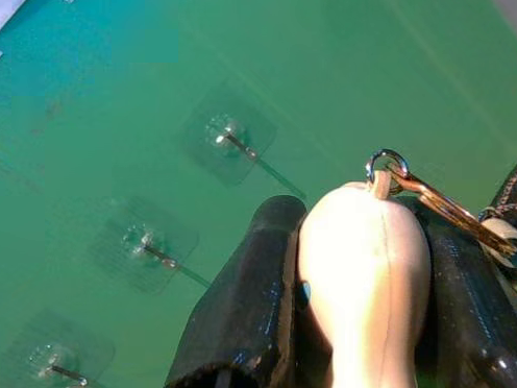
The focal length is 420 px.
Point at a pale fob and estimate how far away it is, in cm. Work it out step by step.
Pixel: (364, 257)
Edges: (309, 306), (425, 306)
Apparent size = 425 − 309 = 116 px
Actual size ≈ 1.8 cm
Depth = focal length × actual size / apparent size = 420 × 1.8 / 116 = 6.5 cm
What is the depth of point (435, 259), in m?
0.071
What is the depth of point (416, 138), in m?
0.366
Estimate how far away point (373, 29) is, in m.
0.338
